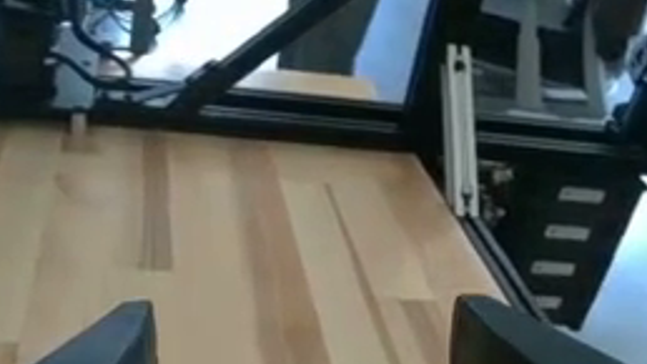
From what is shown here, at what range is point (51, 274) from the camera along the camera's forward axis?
1.621ft

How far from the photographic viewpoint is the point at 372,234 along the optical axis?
0.626 metres

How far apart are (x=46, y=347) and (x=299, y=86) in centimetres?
46.1

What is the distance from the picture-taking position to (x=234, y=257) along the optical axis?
55.7 cm

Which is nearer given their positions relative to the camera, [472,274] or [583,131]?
[472,274]

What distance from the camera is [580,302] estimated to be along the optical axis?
88.5cm

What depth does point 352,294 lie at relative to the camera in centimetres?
54.7

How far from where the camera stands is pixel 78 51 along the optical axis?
0.733 metres

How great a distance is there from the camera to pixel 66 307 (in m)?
0.470

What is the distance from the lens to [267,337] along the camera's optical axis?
485mm

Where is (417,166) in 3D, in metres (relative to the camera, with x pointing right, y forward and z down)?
(0.083, 0.754, -0.013)

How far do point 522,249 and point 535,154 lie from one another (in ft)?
0.337

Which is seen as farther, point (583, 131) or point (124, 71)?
point (583, 131)

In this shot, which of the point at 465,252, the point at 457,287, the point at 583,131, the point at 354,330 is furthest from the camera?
the point at 583,131

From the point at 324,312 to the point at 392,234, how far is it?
13.0cm

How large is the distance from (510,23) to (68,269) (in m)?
1.888

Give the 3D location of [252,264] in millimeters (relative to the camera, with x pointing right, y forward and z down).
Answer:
(-50, 552, 56)

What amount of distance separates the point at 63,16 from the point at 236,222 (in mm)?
241

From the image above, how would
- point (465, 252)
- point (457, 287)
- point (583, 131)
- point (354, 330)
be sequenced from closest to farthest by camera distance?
point (354, 330) → point (457, 287) → point (465, 252) → point (583, 131)

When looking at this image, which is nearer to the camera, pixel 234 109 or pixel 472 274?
pixel 472 274

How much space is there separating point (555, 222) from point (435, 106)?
0.624 ft

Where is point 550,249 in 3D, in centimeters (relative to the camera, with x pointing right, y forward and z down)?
(22.6, 85.0, 6.9)

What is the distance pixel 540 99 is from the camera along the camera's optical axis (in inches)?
85.37
